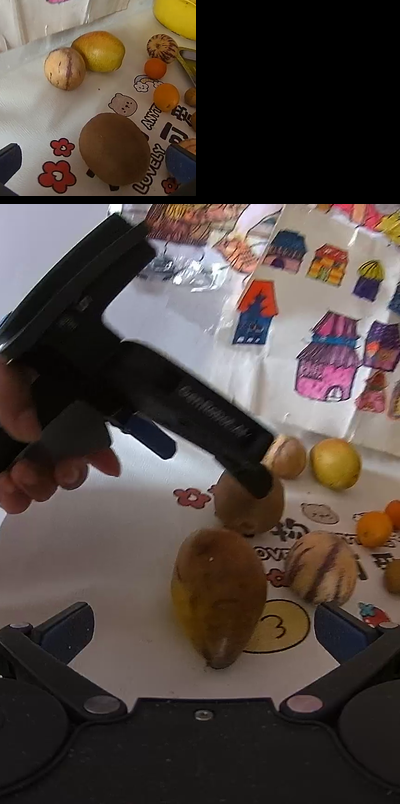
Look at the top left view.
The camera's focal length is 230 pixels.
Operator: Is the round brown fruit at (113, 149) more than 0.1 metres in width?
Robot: no
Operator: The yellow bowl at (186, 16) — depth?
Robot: Along the camera's viewing axis, the yellow bowl at (186, 16) is 0.441 metres out.
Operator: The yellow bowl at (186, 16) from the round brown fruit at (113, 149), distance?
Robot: As the crow flies, the yellow bowl at (186, 16) to the round brown fruit at (113, 149) is 0.392 metres.
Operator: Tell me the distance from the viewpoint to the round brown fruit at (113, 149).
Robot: The distance from the camera to the round brown fruit at (113, 149) is 0.161 metres.
